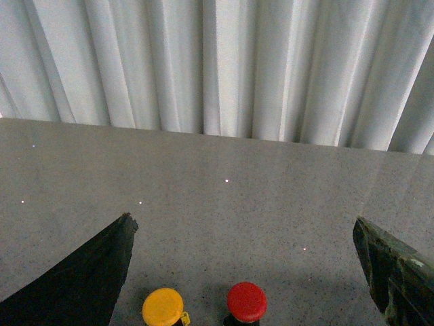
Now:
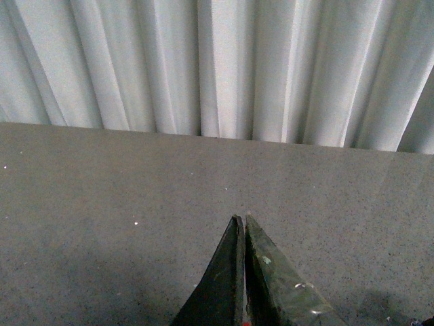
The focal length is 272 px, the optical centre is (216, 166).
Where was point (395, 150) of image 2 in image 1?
[385, 149]
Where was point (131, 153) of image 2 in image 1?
[137, 148]
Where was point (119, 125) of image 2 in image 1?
[126, 123]
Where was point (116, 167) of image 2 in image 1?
[123, 160]
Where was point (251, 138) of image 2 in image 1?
[250, 136]
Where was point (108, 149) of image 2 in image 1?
[114, 144]
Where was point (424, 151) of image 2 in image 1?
[413, 151]
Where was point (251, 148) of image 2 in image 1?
[251, 145]
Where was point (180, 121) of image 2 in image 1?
[183, 119]
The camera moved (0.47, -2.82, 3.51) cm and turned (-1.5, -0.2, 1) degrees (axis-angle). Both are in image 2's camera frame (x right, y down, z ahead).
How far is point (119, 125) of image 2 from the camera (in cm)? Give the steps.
In image 1: (126, 123)
Lens distortion: small
Without the rotation = (126, 123) rotated by (1.5, 0.2, -1) degrees = (126, 117)
Parallax in y = 117 − 125 = -8 px, too small to triangulate
Depth ≈ 71.4 cm
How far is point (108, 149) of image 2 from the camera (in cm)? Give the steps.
In image 1: (114, 144)
Lens distortion: small
Without the rotation = (114, 144) rotated by (1.5, 0.2, -1) degrees = (114, 139)
Parallax in y = 139 − 149 = -10 px
Pixels from centre = 139 − 166 = -27 px
Depth = (focal length × move down − pixels from centre × move ahead) ÷ parallax = (272 × (-2.82) − (-27) × 3.51) ÷ (-10) = (-767.04 − (-94.77)) ÷ (-10) = -672.27 ÷ (-10) = 67.2 cm
